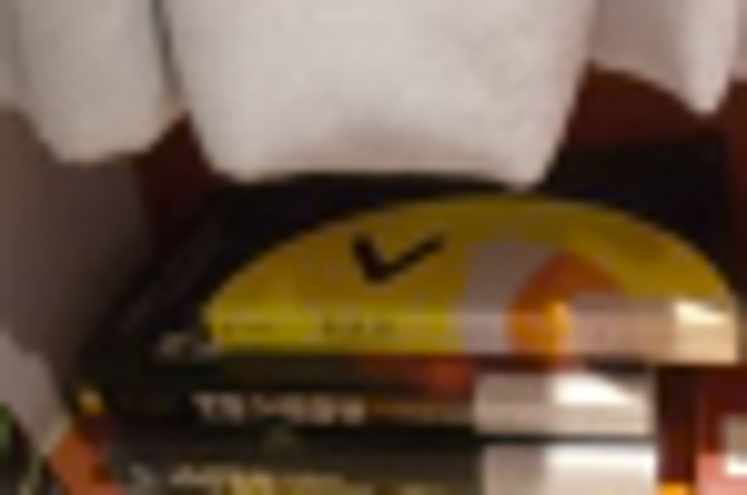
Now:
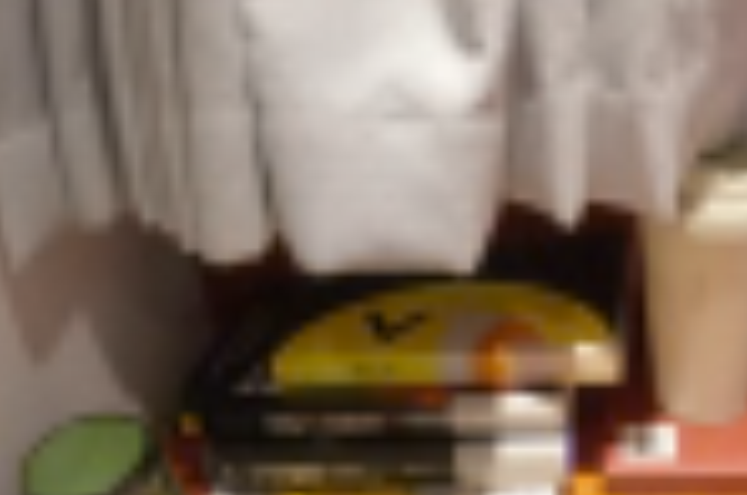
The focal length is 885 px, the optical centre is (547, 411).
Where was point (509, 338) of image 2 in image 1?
[570, 287]
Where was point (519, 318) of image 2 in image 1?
[586, 256]
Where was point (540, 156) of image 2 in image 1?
out of view
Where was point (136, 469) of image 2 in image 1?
out of view
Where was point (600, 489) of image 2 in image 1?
out of view
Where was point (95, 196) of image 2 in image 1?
out of view
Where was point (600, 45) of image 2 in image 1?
out of view
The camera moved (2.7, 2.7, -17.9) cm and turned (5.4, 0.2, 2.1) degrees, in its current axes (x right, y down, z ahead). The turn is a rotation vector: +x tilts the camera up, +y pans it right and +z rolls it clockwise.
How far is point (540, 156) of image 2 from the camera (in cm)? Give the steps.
Same point in image 1: out of view, so can't triangulate
Depth ≈ 38.7 cm
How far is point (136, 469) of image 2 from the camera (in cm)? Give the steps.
Same point in image 1: out of view, so can't triangulate
Depth ≈ 42.6 cm
